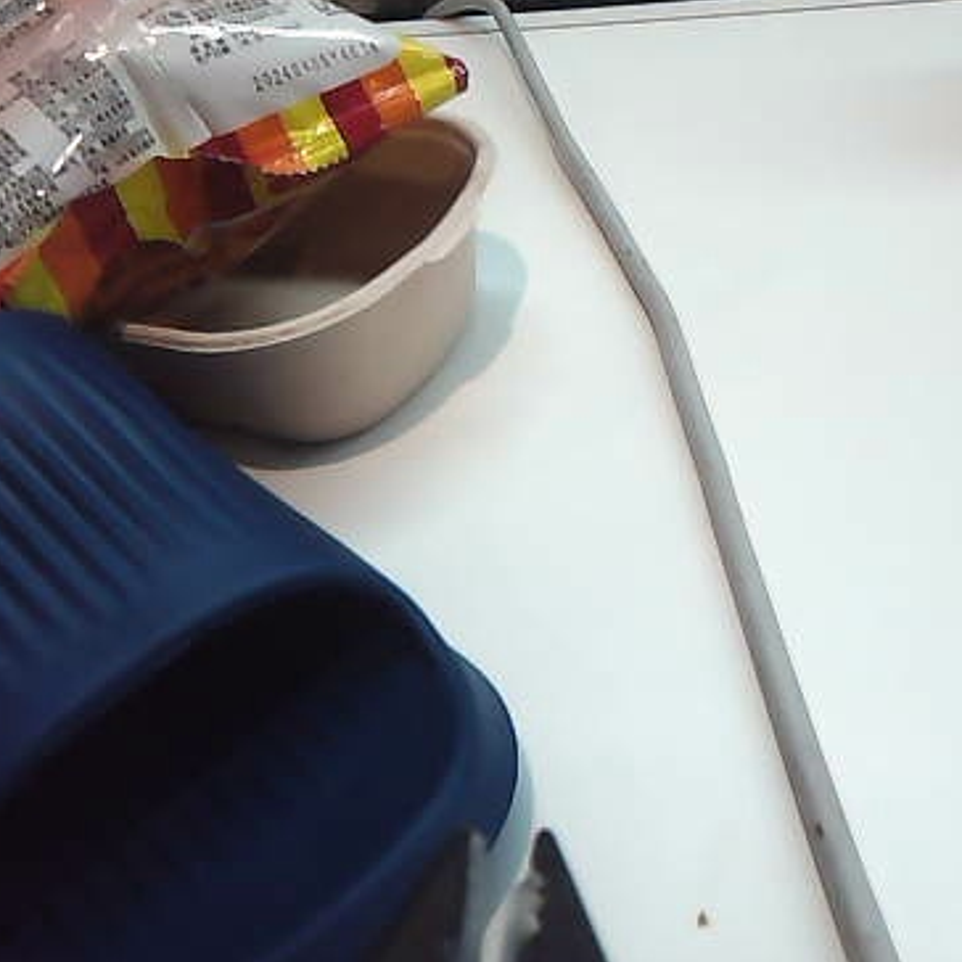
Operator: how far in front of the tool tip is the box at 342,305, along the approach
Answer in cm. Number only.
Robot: 18.8
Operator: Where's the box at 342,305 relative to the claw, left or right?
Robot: left
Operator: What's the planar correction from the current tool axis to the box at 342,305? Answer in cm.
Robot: left by 5.7, then down by 4.9
